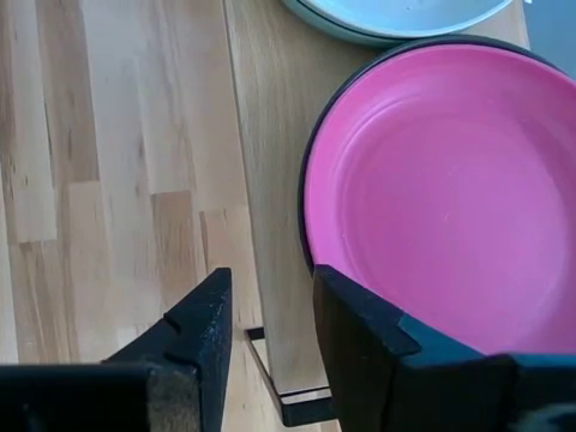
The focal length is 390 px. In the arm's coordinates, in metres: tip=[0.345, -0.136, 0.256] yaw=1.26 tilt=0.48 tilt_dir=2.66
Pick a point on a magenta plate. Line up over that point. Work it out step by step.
Magenta plate: at (460, 180)
Going straight down, the gripper lands at: (222, 268)
Error right in the picture ≈ 0.130 m
Error up in the picture ≈ 0.053 m
Picture right, in the arm's axes = (cos(yaw), sin(yaw)) = (cos(1.26), sin(1.26)) = (0.306, 0.952)
Picture up, in the arm's axes = (-sin(yaw), cos(yaw)) = (-0.952, 0.306)
Move = error right × picture right + error up × picture up = 0.130 × (0.306, 0.952) + 0.053 × (-0.952, 0.306) = (-0.011, 0.140) m
New position = tip + move = (0.345, -0.136) + (-0.011, 0.140) = (0.334, 0.004) m
Distance to move = √((-0.011)² + 0.140²) = 0.140 m
Lined up before the move (within 0.02 m)? 0.140 ≥ 0.02, so no
